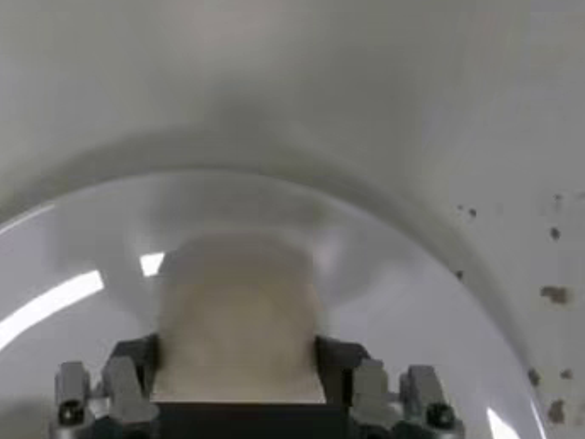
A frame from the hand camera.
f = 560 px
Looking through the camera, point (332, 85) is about 26.5 cm away.
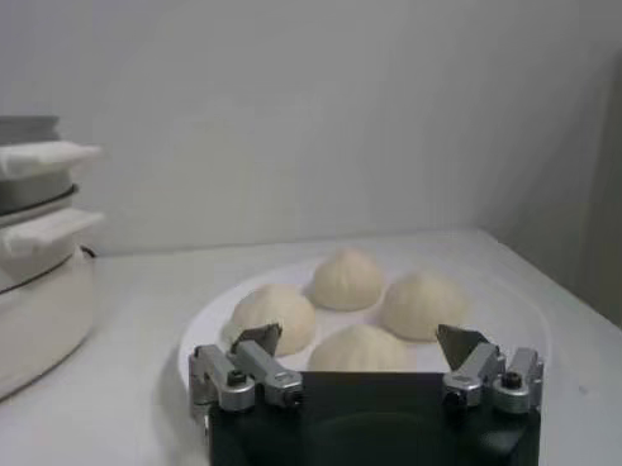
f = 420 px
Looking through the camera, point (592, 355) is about 34.1 cm away.
